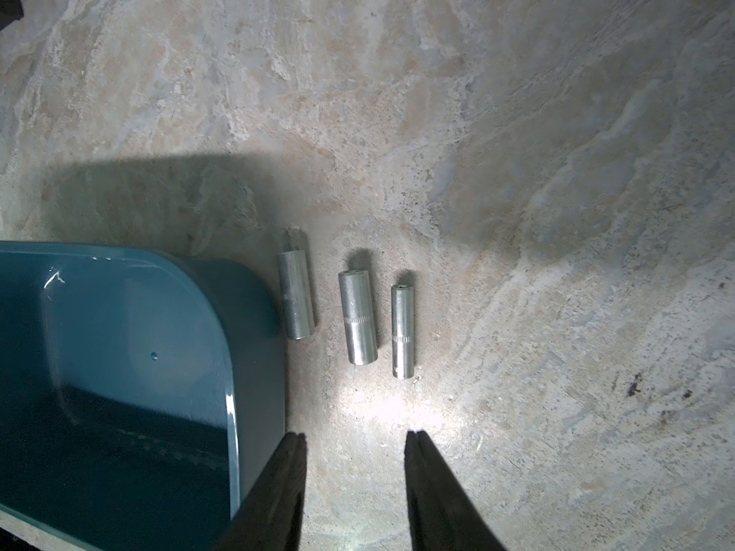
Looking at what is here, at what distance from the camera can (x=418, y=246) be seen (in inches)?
6.45

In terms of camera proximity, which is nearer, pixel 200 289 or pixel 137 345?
pixel 200 289

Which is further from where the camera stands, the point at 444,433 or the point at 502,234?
the point at 444,433

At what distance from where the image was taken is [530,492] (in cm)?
17.0

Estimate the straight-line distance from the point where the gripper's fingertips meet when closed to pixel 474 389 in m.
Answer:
0.096

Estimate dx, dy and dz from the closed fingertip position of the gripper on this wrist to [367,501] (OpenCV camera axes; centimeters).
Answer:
(0.5, 8.1, 9.9)

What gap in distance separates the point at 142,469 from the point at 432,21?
0.989ft

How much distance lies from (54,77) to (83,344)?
0.182 meters

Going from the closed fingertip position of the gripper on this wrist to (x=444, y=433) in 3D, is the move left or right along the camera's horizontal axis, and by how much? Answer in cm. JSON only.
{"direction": "right", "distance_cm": 4.8}

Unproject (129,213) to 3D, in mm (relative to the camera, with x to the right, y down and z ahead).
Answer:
(-166, -40, 203)

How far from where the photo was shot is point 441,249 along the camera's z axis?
6.36 inches

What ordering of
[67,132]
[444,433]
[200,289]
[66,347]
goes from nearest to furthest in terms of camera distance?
1. [200,289]
2. [444,433]
3. [67,132]
4. [66,347]

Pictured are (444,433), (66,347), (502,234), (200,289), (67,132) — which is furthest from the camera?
(66,347)

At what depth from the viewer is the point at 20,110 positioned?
21.1 cm

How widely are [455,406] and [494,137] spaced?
129 millimetres

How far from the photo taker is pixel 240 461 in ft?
0.424

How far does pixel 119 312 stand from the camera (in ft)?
0.705

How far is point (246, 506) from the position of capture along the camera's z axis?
0.207ft

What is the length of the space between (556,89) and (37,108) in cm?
33.1

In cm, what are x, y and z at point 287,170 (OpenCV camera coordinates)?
(-4.6, -5.6, 17.3)

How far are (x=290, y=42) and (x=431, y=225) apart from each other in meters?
0.119

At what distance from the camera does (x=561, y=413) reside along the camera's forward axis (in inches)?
6.31

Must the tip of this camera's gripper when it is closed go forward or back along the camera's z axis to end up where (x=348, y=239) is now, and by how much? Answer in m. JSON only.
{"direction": "forward", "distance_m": 0.076}

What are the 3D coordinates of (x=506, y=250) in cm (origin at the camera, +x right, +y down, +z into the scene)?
(6.7, -1.2, 15.5)

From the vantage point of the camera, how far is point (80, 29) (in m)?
0.190
